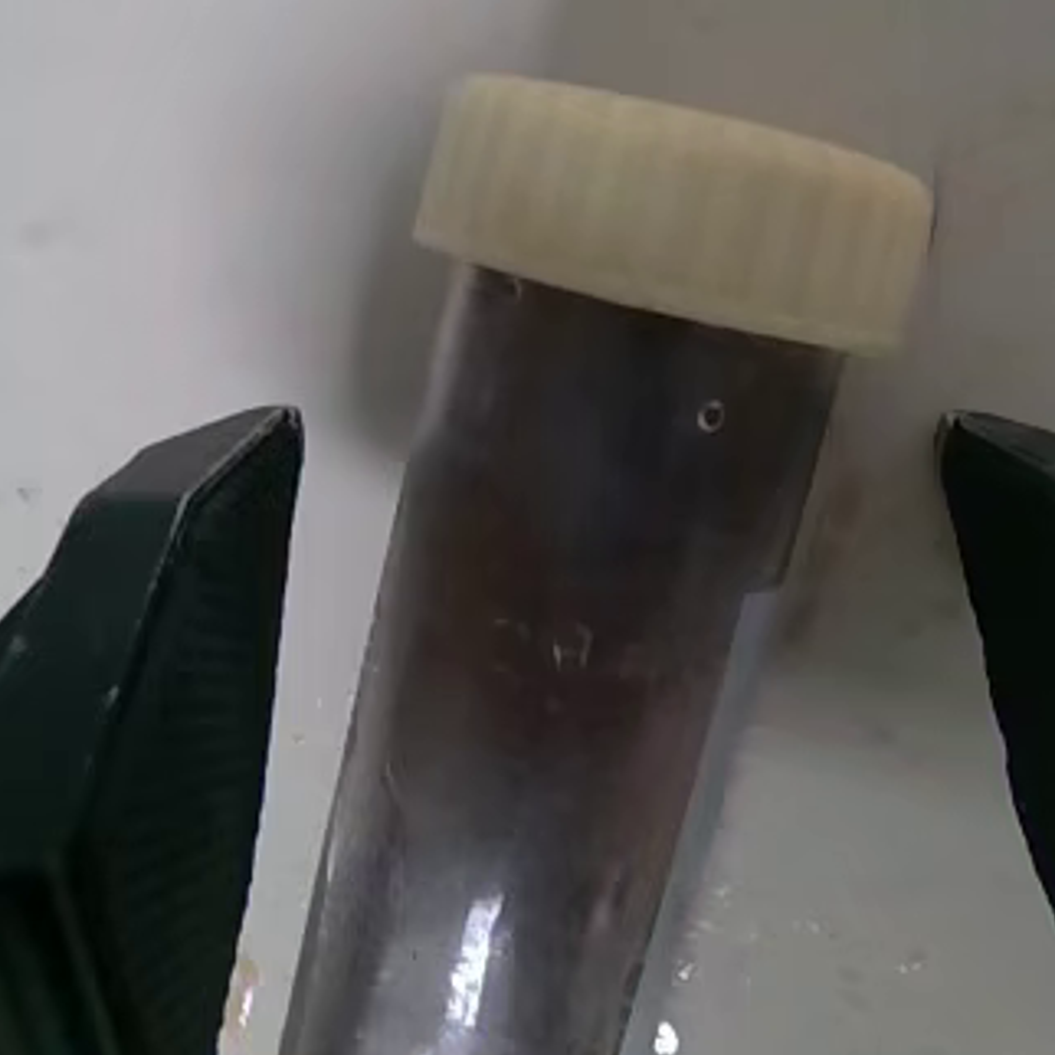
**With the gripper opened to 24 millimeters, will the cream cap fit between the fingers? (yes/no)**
yes

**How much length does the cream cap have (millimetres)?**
35

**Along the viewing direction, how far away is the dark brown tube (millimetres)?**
89

